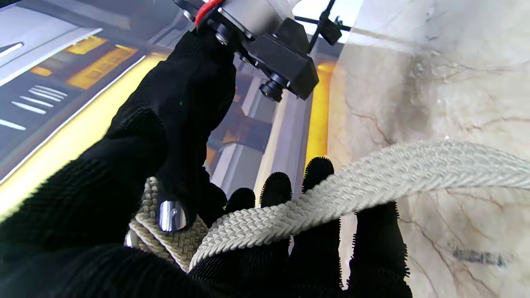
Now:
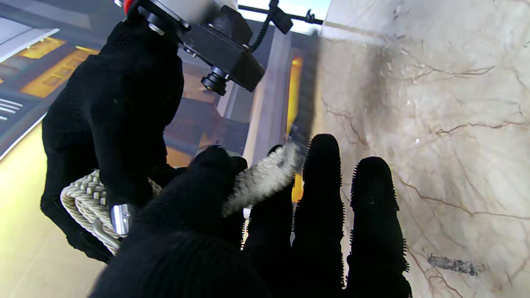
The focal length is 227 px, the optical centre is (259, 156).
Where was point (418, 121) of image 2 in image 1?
[449, 119]
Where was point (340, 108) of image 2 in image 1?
[366, 110]
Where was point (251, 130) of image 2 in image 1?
[274, 130]
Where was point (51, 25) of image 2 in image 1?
[95, 25]
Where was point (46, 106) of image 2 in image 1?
[88, 96]
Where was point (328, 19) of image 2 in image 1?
[356, 26]
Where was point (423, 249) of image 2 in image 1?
[449, 243]
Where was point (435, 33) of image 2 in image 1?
[469, 33]
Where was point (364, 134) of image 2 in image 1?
[390, 134]
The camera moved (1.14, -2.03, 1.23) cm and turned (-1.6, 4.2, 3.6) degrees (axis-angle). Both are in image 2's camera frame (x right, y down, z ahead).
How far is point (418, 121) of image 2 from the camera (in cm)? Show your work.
In image 1: (449, 119)
Lens distortion: small
With the camera's turn undone = (449, 119) rotated by (1.6, -4.2, -3.6) degrees = (421, 104)
Parallax in y = 104 - 121 = -17 px
Pixels from centre = 104 - 156 = -52 px
Depth = (focal length * move down - pixels from centre * move ahead) / parallax = (227 * (-2.03) - (-52) * 1.23) / (-17) = (-460.81 - (-63.96)) / (-17) = -396.85 / (-17) = 23.3 cm
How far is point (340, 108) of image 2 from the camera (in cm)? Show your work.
In image 1: (366, 110)
Lens distortion: small
With the camera's turn undone = (366, 110) rotated by (1.6, -4.2, -3.6) degrees = (344, 99)
Parallax in y = 99 - 108 = -9 px, too small to triangulate
Estimated depth ~ 44.2 cm
